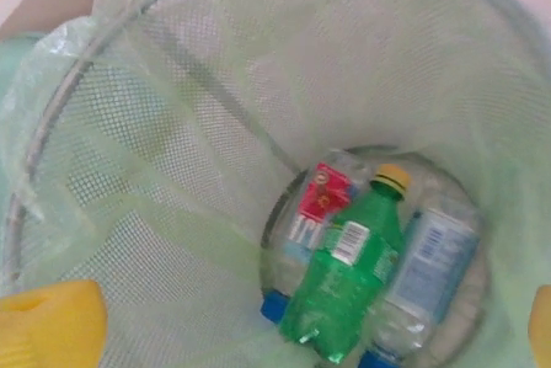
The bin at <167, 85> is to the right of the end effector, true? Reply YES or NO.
NO

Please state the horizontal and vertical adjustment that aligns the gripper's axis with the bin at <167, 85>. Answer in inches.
To center the bin at <167, 85> on the tool axis, the gripper moves 3.5 inches left and 1.2 inches down.

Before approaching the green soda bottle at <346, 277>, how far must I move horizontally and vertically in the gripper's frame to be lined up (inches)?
To line the gripper up with the green soda bottle at <346, 277> in its own frame, it should move 0.9 inches right and 7.7 inches down.

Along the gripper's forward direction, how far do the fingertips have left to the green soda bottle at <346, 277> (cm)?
To be level with the green soda bottle at <346, 277>, the gripper must still advance 21.8 centimetres.

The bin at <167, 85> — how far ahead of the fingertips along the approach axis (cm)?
Depth-wise, along the approach, the bin at <167, 85> lies in front of the fingers by 20.0 centimetres.

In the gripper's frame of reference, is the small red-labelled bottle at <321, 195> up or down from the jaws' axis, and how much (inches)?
The TCP, moving up or down in the end effector's frame to center on the small red-labelled bottle at <321, 195>, needs to go 6.6 inches down.

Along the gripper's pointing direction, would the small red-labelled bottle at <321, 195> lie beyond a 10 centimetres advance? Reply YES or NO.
YES

